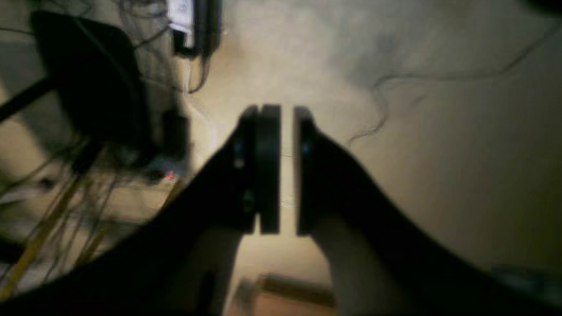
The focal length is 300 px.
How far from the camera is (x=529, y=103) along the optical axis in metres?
0.311

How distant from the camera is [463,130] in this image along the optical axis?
344mm

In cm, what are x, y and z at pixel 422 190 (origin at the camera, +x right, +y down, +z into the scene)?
(19.3, 4.4, 41.3)

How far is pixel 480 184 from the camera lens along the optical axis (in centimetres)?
39.0

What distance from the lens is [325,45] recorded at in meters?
0.307

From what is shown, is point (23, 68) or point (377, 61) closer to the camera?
point (377, 61)

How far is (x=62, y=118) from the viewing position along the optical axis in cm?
44.6

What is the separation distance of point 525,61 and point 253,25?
0.269 metres

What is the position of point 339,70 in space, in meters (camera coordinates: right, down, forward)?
(0.064, -0.095, 0.322)

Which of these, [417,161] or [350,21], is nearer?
[350,21]

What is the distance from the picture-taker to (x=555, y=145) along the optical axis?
1.107ft

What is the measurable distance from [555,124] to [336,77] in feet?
0.796

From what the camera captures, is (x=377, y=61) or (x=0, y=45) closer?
(x=377, y=61)

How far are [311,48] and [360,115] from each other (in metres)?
0.100

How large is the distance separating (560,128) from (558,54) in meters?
0.091

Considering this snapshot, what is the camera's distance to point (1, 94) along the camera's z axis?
1.438 feet

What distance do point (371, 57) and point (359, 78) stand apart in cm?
2.5

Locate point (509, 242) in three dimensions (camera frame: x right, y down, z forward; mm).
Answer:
(342, 127, 453)

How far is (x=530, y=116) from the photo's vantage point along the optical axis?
0.320 meters

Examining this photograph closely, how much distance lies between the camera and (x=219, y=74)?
0.351m

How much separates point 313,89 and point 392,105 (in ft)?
0.299
